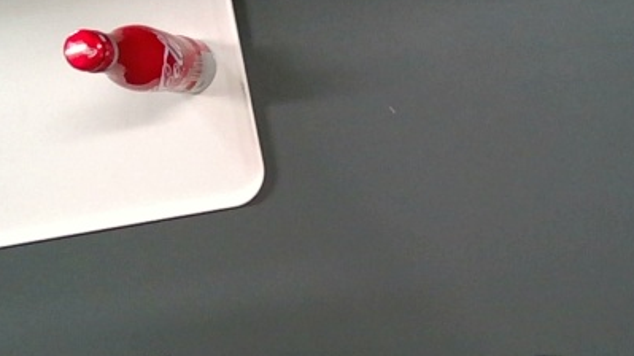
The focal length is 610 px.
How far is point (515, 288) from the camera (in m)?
0.594
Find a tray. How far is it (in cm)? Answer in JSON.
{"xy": [8, 148], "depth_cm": 60.5}
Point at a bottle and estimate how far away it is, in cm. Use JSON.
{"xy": [140, 58], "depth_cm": 45.9}
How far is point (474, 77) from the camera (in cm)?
57.9
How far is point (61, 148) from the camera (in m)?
0.602
